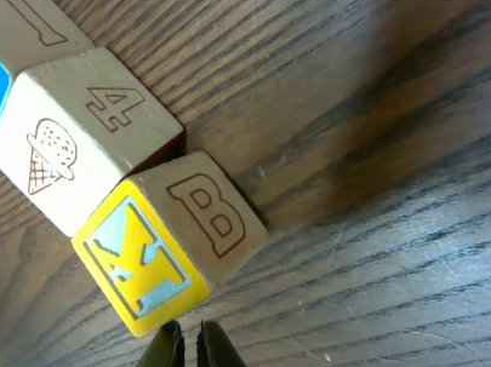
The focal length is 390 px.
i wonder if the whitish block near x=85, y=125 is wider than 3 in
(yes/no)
no
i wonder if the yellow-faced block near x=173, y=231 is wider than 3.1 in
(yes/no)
no
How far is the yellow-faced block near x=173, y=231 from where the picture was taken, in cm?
The yellow-faced block near x=173, y=231 is at a depth of 8.6 cm.
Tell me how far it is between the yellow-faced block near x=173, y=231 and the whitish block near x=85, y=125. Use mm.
Between the yellow-faced block near x=173, y=231 and the whitish block near x=85, y=125, the distance is 31 mm.
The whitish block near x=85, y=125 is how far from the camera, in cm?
Along the camera's viewing axis, the whitish block near x=85, y=125 is 8.8 cm out.
